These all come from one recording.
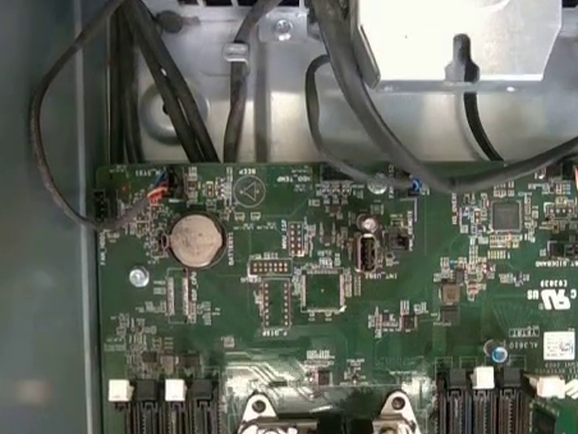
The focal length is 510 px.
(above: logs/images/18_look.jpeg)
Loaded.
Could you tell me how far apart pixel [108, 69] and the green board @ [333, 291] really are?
0.130 m.
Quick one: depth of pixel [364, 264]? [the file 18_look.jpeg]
0.187 m.
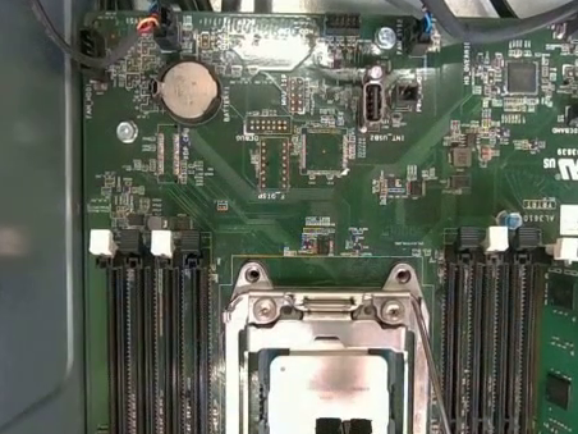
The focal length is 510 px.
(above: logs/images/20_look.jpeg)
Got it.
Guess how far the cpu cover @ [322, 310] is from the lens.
0.182 m.
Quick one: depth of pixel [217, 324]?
0.188 m.
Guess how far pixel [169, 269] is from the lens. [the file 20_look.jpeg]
0.185 m.
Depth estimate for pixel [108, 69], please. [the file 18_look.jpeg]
0.216 m.
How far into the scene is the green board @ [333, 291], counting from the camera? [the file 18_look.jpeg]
0.200 m.
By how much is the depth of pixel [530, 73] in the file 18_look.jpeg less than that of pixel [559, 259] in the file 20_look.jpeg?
0.050 m.
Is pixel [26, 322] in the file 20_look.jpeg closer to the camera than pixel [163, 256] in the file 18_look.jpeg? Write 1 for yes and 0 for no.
1
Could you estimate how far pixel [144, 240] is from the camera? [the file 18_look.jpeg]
0.202 m.
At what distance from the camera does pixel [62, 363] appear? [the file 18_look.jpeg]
0.178 m.
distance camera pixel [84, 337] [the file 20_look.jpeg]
0.189 m.
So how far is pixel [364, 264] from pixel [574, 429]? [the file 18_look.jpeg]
0.092 m.
